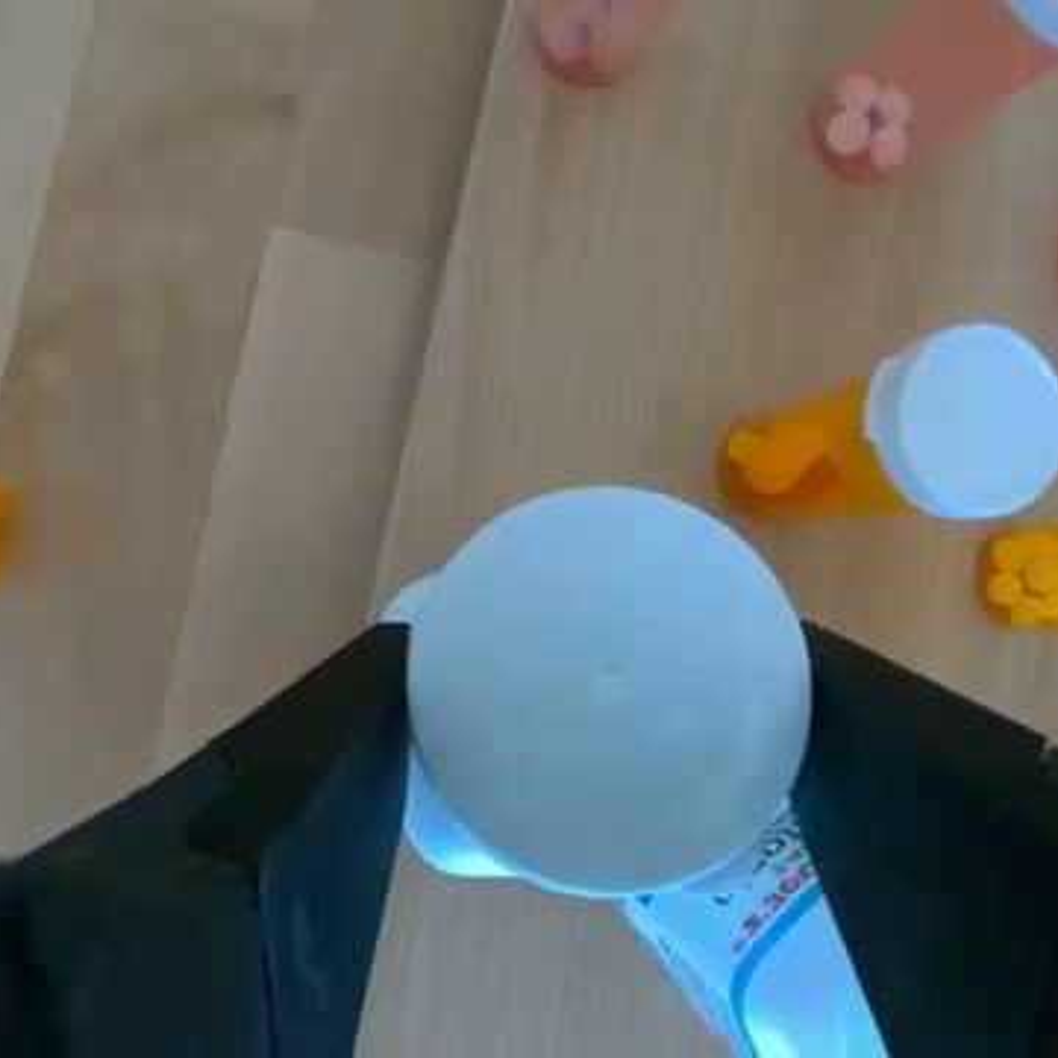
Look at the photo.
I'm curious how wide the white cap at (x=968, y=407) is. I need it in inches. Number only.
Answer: 1.0
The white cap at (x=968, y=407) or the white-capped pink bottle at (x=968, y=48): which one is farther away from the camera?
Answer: white-capped pink bottle
